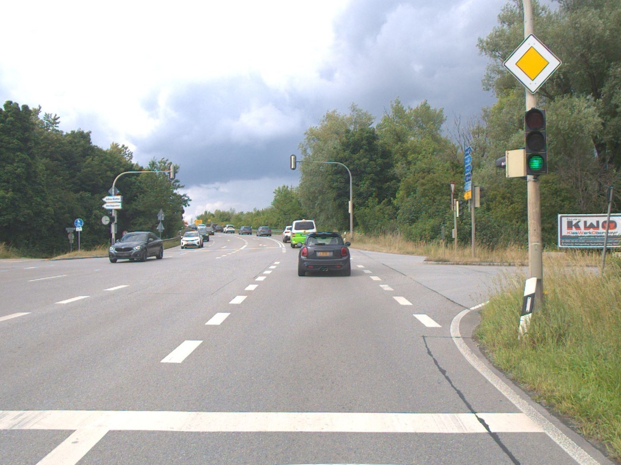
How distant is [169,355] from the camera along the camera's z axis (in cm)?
784

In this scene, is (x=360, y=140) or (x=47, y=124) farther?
(x=47, y=124)

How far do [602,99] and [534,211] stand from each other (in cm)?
919

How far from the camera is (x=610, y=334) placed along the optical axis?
7564 mm

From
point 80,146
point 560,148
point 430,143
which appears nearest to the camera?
point 560,148

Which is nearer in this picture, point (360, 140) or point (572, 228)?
point (572, 228)

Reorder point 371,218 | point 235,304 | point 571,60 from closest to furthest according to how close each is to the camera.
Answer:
point 571,60, point 235,304, point 371,218

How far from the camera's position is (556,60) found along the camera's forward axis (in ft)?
29.1

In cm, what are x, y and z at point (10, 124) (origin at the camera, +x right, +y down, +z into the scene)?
(-2188, -756, 4677)

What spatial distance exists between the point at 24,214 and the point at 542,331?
149ft

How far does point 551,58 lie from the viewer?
889 cm

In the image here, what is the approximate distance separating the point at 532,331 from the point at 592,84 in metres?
38.7

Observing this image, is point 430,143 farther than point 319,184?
No

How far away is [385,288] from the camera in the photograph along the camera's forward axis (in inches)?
660

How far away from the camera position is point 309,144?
238 ft

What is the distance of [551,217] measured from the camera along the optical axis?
123 ft

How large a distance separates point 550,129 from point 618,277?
107ft

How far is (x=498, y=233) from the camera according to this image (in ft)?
128

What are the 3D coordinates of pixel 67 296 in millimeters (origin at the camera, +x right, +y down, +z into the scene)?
(-5688, 1432, 14981)

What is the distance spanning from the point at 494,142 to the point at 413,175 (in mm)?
14501

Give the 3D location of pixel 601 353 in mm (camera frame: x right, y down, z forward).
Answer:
(3075, 1227, 6725)

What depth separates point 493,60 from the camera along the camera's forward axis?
8.95 metres

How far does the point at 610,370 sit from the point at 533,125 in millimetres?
35583
